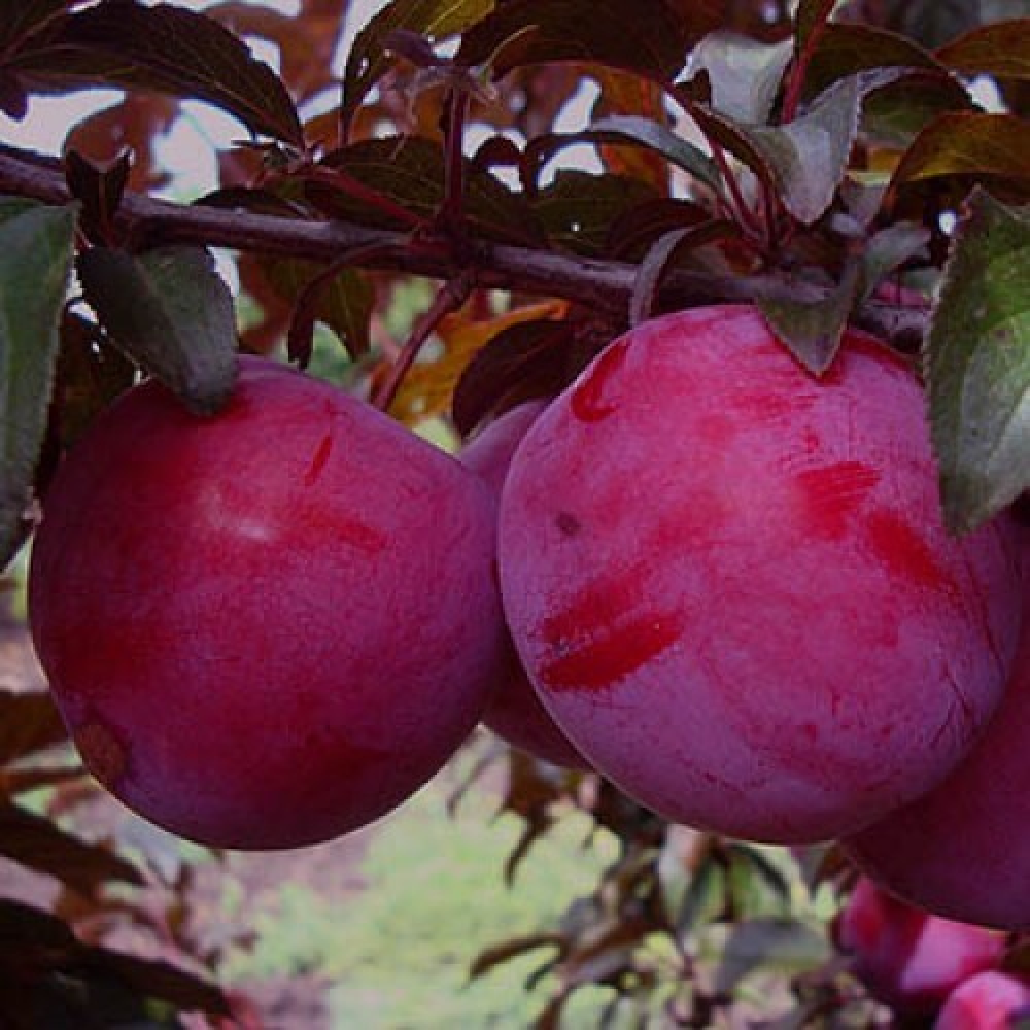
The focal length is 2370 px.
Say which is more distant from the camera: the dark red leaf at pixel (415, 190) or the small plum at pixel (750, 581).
Depth comparison of the dark red leaf at pixel (415, 190) and the small plum at pixel (750, 581): the farther is the dark red leaf.
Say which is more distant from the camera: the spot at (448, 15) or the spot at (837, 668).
Depth comparison of the spot at (448, 15) and the spot at (837, 668): the farther is the spot at (448, 15).
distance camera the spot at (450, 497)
By my estimate, the spot at (450, 497) is 246 millimetres from the camera.
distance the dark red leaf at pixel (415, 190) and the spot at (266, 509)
Between the dark red leaf at pixel (415, 190) and the spot at (266, 509), the distance is 45 millimetres.
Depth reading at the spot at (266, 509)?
The spot at (266, 509) is at a depth of 234 millimetres.
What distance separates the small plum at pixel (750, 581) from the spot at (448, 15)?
The distance separating the small plum at pixel (750, 581) and the spot at (448, 15) is roughly 80 millimetres.
